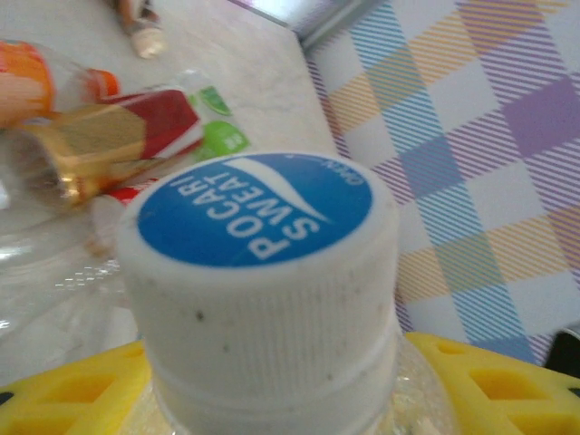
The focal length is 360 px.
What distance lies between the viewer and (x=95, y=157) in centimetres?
24.7

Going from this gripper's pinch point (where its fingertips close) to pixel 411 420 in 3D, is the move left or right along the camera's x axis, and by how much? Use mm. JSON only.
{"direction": "right", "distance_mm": 24}

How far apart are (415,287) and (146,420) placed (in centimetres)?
65.4

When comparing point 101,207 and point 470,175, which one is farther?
point 470,175

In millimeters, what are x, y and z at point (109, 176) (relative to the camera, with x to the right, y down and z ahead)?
(-129, -31, 260)

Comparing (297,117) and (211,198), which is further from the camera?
(297,117)

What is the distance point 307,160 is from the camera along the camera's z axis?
78 mm

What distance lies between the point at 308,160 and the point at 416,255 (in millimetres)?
627

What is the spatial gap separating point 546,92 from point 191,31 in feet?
1.667

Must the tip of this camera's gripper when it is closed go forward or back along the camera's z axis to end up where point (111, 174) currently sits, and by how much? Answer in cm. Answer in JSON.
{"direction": "forward", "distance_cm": 16.9}

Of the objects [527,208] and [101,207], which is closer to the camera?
[101,207]

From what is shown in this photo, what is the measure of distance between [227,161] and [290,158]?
0.014 m

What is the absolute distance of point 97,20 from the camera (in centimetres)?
36.1

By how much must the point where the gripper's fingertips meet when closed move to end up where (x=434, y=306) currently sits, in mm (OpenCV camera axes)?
(270, 124, 549)

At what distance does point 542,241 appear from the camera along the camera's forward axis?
0.533m

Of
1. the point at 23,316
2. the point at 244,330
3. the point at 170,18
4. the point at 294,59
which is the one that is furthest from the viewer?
the point at 294,59

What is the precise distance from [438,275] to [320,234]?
0.644 meters

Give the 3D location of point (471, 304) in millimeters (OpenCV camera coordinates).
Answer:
(319, 146, 603)

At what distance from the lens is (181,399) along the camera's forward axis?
5.9 centimetres

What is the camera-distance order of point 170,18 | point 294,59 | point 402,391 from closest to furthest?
point 402,391 < point 170,18 < point 294,59

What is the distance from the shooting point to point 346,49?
693mm

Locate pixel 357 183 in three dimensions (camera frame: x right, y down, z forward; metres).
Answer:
(0.014, -0.007, 0.068)

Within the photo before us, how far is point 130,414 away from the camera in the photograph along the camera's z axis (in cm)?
6.6

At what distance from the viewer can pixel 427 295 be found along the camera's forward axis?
64.7 cm

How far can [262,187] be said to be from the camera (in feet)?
0.227

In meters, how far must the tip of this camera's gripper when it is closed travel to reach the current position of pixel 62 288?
0.236

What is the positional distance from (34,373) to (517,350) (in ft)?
2.119
